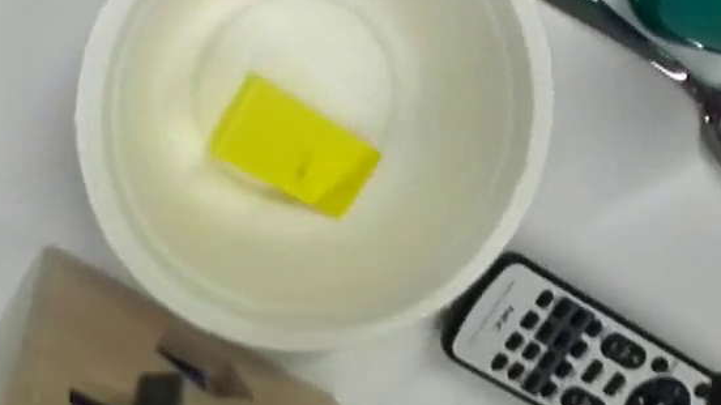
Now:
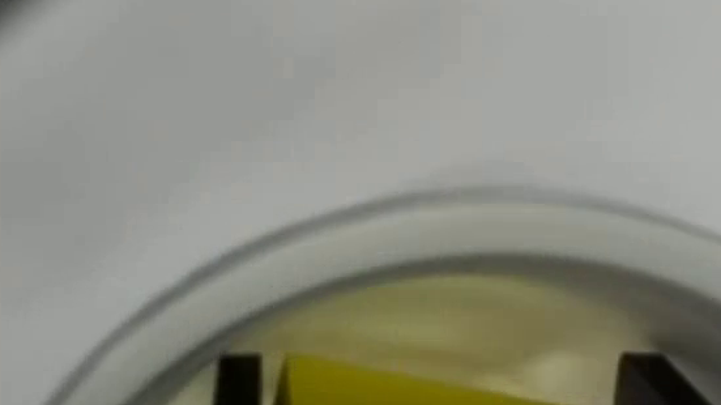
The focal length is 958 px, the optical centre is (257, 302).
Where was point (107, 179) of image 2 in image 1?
out of view
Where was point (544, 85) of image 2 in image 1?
out of view
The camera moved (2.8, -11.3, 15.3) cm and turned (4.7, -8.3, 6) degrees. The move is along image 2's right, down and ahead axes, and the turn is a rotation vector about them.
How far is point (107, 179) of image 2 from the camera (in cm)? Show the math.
In image 1: out of view, so can't triangulate
Estimated depth ≈ 17.9 cm
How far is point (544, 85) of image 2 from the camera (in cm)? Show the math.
In image 1: out of view, so can't triangulate
Estimated depth ≈ 18.1 cm
